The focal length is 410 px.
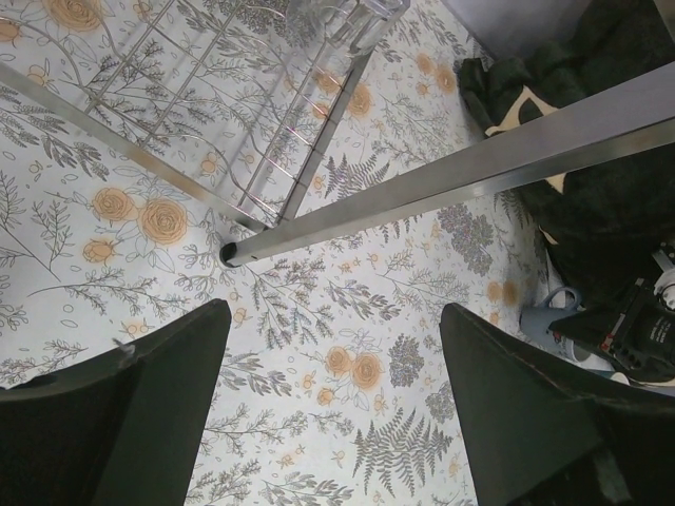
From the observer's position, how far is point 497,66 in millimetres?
555

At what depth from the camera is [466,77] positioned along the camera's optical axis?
0.57 metres

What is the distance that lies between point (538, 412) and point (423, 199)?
10.6 cm

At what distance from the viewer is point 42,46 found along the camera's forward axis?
309mm

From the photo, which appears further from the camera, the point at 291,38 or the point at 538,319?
the point at 538,319

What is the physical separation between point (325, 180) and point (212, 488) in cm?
31.4

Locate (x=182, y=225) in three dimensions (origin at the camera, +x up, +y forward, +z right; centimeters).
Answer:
(2.9, 35.7, -13.7)

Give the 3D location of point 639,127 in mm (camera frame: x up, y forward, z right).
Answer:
(33, 102, 76)

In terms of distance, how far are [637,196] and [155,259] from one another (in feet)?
1.72

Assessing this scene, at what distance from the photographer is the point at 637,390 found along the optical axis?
0.237 ft

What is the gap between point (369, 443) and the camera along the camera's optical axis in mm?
450

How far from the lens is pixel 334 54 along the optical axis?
1.528 feet

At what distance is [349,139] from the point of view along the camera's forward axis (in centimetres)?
46.8

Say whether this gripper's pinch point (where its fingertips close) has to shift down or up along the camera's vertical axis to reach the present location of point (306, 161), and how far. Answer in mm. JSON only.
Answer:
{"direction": "up", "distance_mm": 107}

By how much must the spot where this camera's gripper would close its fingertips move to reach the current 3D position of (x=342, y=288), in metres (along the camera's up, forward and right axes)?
(-0.013, 0.296, 0.006)

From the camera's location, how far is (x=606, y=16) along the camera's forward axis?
0.47m

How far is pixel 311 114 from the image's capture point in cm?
44.1

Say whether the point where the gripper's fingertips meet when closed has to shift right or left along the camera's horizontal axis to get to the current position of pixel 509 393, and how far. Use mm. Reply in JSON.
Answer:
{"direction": "right", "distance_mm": 40}

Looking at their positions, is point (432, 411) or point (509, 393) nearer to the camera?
point (509, 393)

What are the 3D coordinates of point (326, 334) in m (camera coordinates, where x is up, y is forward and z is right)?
(-0.079, 0.430, -0.014)

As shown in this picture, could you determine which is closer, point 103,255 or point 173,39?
point 103,255

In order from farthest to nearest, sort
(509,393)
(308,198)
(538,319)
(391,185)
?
(538,319) → (308,198) → (391,185) → (509,393)

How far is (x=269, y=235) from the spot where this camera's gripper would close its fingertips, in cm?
16.1

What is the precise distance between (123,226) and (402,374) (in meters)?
0.34

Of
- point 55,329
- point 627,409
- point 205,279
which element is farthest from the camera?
point 205,279

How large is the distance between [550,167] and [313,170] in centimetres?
25.6

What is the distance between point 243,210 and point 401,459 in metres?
0.33
